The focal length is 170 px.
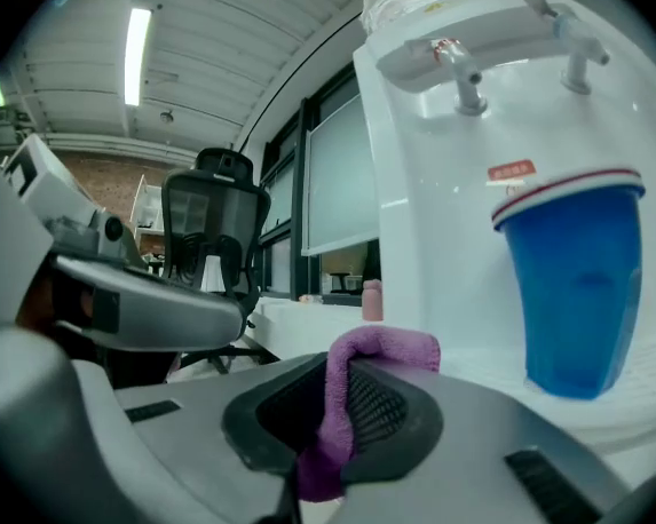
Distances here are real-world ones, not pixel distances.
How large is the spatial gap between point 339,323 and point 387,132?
564mm

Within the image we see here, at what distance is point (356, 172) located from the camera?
1035 millimetres

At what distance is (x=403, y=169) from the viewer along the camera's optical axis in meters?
0.104

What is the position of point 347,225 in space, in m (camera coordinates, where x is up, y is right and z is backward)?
(0.227, 0.121, -1.069)

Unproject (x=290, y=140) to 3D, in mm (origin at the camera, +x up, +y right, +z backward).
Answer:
(1572, -506, -1965)

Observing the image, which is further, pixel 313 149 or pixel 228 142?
pixel 228 142

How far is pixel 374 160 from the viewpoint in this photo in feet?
0.396

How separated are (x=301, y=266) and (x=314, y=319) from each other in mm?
685

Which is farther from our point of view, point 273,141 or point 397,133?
point 273,141

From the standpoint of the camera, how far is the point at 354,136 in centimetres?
106.4

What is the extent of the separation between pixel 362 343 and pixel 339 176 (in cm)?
124.5

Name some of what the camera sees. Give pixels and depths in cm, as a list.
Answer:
- purple cloth [338, 393]: 8.1 cm

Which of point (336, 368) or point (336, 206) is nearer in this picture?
point (336, 368)

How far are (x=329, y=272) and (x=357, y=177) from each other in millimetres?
697

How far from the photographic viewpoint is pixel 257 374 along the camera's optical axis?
0.068 metres

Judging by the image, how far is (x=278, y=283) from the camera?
1.854 meters

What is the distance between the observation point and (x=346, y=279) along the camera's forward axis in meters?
1.168

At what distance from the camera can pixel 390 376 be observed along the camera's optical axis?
6.3 cm
